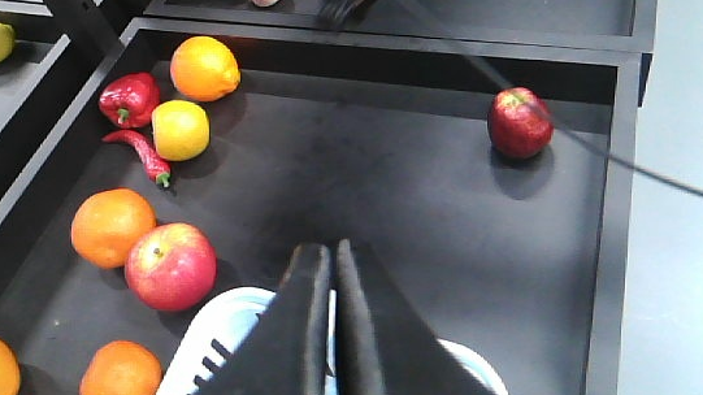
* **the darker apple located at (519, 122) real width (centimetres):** 6.9
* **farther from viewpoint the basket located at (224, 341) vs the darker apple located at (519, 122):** darker apple
